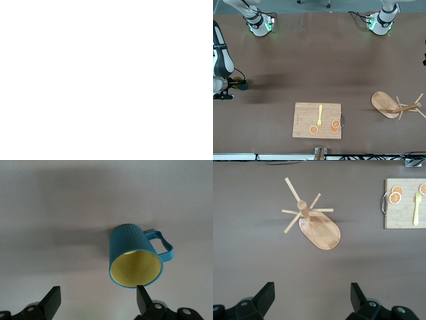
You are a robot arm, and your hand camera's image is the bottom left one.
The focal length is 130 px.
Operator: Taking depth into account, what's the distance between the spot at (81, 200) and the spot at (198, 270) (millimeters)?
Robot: About 328 mm.
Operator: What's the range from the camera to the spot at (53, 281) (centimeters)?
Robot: About 34.5 cm.
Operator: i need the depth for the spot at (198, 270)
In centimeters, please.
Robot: About 32.3 cm.
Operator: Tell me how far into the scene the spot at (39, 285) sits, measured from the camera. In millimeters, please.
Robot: About 354 mm.
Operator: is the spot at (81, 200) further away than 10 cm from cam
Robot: Yes.
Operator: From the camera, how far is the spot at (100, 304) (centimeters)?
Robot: About 39.2 cm.
